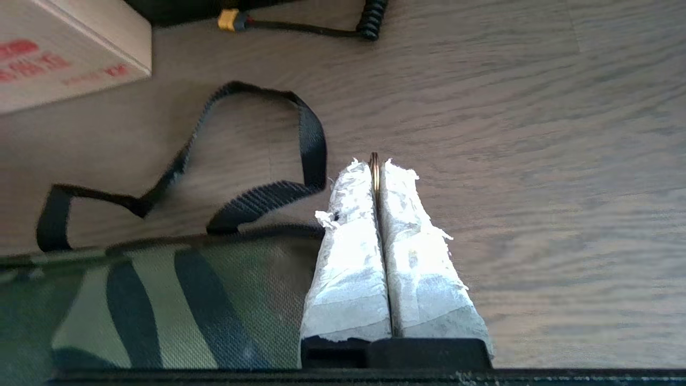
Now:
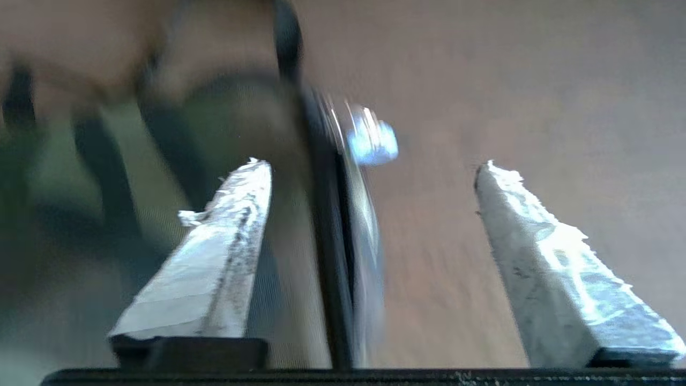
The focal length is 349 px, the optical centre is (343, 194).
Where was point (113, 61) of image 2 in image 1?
[141, 166]
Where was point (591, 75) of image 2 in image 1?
[618, 186]
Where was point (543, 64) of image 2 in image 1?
[568, 173]
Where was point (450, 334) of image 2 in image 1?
out of view
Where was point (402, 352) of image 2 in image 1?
out of view
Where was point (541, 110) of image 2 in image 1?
[571, 220]
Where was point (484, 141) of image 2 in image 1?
[514, 253]
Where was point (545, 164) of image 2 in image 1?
[581, 278]
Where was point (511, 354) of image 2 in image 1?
out of view
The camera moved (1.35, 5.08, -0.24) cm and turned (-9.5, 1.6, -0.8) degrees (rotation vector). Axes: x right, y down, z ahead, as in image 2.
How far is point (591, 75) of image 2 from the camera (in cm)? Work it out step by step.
In image 1: (618, 186)
Lens distortion: small
Corrected for the turn = (618, 186) rotated by (9.5, -1.6, 0.8) degrees = (607, 132)
Shift in y = 132 - 75 = 57 px
Pixels from centre = 132 - 194 = -62 px
Depth = (focal length * move down - pixels from centre * move ahead) / shift = (349 * 5.08 - (-62) * (-0.24)) / 57 = (1772.92 - 14.88) / 57 = 1758.04 / 57 = 30.8 cm
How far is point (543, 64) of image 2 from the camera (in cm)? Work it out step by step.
In image 1: (568, 173)
Lens distortion: small
Corrected for the turn = (568, 173) rotated by (9.5, -1.6, 0.8) degrees = (560, 118)
Shift in y = 118 - 64 = 54 px
Pixels from centre = 118 - 194 = -76 px
Depth = (focal length * move down - pixels from centre * move ahead) / shift = (349 * 5.08 - (-76) * (-0.24)) / 54 = (1772.92 - 18.24) / 54 = 1754.68 / 54 = 32.5 cm
